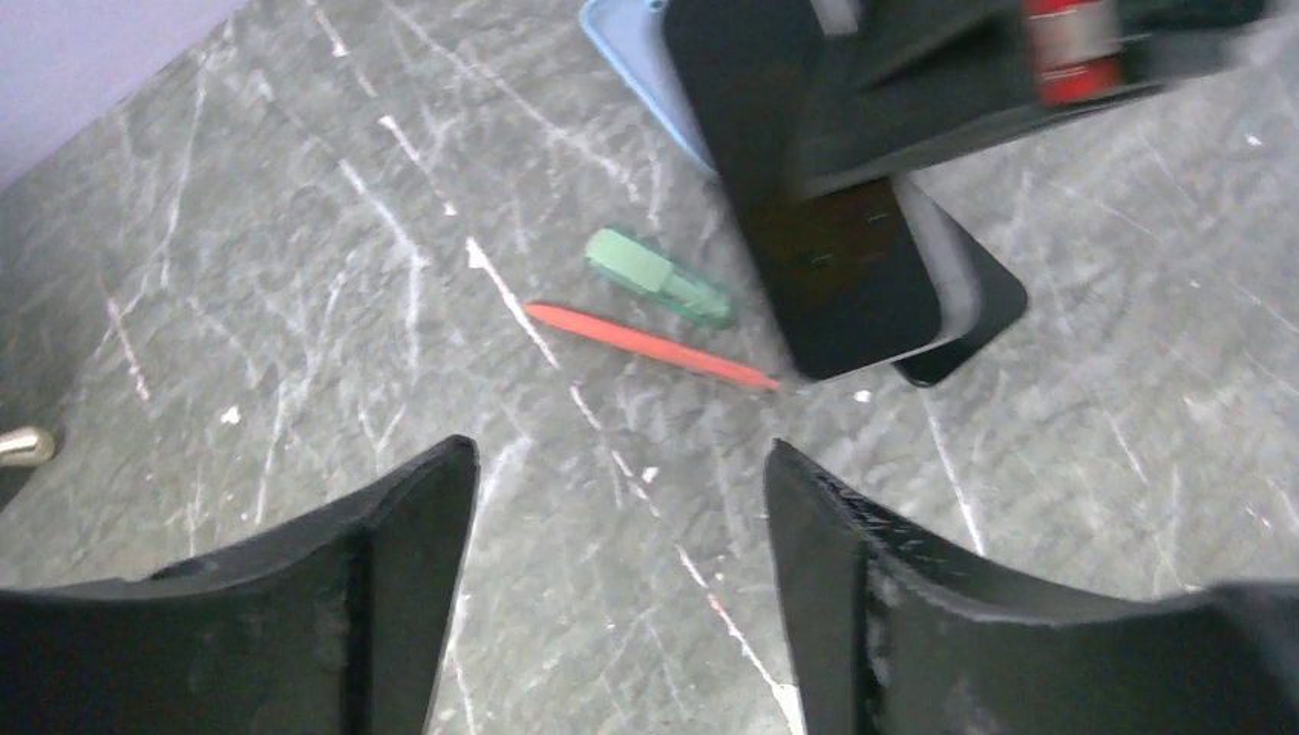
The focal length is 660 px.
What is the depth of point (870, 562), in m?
0.080
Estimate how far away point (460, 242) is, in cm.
39.0
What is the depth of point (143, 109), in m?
0.467
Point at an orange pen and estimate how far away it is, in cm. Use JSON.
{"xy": [615, 336], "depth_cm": 34.7}
